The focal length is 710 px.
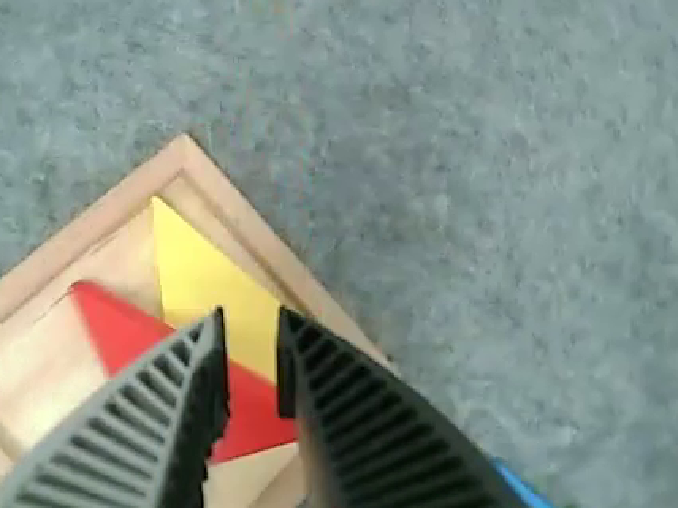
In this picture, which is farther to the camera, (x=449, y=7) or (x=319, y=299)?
(x=449, y=7)

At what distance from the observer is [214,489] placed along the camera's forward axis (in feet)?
0.739

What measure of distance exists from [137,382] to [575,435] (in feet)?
0.722

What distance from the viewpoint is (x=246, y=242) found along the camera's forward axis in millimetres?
241

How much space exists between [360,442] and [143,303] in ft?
0.494

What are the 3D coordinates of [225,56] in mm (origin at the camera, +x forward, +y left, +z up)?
(252, 40, 70)

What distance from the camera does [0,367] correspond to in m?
0.208

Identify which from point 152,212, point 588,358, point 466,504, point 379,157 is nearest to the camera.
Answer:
point 466,504

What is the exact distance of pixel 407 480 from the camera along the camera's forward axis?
0.086 metres

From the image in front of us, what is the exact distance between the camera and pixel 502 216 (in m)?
0.286

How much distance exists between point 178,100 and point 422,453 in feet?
0.600

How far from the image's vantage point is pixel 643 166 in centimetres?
31.9

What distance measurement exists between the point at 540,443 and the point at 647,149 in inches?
5.47

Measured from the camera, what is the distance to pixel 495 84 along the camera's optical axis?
0.968 ft

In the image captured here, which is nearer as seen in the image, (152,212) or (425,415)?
(425,415)

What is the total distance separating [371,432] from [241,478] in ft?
0.486

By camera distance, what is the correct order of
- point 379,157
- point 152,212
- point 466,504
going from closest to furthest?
point 466,504, point 152,212, point 379,157

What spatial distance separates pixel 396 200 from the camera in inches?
10.60

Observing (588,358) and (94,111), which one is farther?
(588,358)

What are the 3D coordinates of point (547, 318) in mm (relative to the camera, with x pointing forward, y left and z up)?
(287, -82, -25)

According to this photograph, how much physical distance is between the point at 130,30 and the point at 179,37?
0.017m

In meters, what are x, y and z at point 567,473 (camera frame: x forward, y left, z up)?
(0.278, -0.086, -0.083)

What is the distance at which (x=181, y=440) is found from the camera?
9.6 cm
